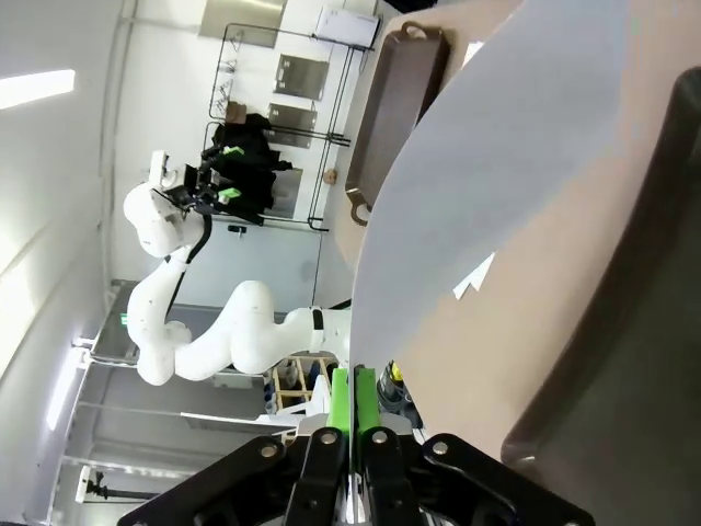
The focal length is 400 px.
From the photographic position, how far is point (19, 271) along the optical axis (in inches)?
85.60

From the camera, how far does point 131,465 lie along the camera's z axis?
309.3 cm

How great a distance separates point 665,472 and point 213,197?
0.82 meters

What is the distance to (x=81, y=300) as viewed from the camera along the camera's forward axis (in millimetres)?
3518

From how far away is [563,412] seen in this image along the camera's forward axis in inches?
12.00

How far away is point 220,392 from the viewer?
13.608 feet

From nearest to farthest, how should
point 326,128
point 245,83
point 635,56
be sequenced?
1. point 635,56
2. point 245,83
3. point 326,128

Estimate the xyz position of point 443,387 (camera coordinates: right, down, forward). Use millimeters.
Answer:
(123, 153, 516)

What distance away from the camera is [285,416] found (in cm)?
116.4

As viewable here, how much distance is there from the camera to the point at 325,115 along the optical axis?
423.4 centimetres

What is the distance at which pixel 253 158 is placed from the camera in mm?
4073

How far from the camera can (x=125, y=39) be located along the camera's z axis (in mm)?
3131

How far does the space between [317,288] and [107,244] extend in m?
2.74

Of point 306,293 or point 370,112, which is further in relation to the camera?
point 306,293

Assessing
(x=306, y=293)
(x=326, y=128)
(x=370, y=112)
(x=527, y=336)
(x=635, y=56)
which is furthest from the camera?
(x=306, y=293)

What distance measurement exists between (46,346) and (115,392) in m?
1.09

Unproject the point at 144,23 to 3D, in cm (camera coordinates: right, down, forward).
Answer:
(-222.2, -267.4, 317.2)

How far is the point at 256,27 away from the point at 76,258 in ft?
9.93

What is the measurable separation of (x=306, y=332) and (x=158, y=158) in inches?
21.12

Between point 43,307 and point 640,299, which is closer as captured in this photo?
point 640,299

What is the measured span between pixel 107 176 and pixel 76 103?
49.74 inches

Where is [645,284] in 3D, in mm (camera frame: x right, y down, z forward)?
(223, 7, 243)

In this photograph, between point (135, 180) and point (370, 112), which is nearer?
point (370, 112)
